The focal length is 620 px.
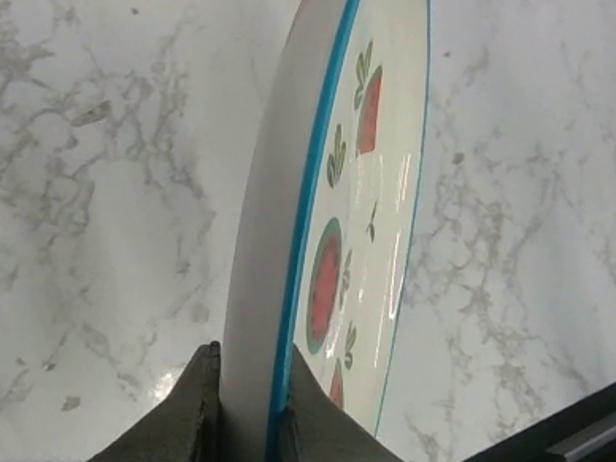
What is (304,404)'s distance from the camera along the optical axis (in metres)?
0.100

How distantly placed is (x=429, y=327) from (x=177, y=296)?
19.9 centimetres

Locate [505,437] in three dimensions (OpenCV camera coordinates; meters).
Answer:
(0.159, 0.166, 0.502)

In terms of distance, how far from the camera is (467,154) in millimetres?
509

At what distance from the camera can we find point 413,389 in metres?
0.459

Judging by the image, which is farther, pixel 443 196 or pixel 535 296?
pixel 535 296

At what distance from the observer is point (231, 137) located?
405 millimetres

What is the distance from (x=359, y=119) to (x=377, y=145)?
0.085 feet

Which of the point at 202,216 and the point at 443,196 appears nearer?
the point at 202,216

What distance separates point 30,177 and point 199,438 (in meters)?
0.294

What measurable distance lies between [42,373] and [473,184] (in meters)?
0.350

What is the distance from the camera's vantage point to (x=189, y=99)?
0.393 m

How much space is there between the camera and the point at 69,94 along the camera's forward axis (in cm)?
35.5

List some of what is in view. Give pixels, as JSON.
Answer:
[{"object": "plate", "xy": [350, 213]}]

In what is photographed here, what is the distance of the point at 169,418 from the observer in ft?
0.305

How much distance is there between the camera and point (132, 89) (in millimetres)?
374

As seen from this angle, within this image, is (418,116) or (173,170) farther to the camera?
(173,170)

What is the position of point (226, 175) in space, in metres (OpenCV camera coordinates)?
(-0.053, -0.035, 0.400)
